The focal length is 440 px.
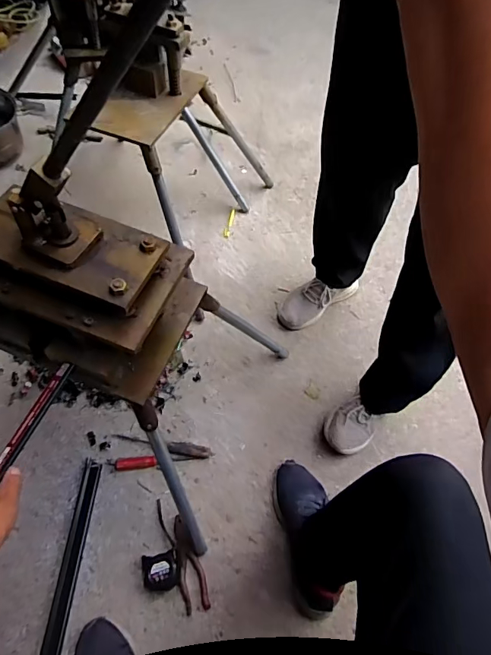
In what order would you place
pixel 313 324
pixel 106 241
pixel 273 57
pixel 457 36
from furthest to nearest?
1. pixel 273 57
2. pixel 313 324
3. pixel 106 241
4. pixel 457 36

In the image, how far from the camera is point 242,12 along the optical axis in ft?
6.995

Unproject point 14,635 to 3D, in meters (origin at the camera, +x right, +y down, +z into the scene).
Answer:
(-0.430, 0.575, 0.817)

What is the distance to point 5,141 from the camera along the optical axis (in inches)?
53.78

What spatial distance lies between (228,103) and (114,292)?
1446 mm

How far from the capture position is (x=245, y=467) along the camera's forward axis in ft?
3.285

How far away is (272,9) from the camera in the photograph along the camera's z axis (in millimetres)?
2160

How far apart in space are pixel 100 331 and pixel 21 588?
59.2 cm

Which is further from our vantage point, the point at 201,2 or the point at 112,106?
the point at 201,2

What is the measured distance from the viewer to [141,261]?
0.654 m

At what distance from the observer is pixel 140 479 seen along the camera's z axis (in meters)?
0.965

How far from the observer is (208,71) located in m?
1.878

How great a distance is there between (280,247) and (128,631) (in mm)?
1036

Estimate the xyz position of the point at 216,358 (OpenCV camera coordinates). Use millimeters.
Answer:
(-74, 80, 1144)

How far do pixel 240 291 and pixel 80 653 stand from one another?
86.8 centimetres

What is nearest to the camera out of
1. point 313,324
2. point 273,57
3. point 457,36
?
point 457,36

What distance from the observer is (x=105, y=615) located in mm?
831

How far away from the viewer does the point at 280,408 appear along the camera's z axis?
42.29 inches

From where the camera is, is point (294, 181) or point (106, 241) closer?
point (106, 241)

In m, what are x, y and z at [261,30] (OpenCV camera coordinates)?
(0.078, -1.409, 2.079)

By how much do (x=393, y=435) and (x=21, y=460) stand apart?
0.853m

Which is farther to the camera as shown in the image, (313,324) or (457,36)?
(313,324)

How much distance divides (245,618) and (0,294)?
74.1 cm
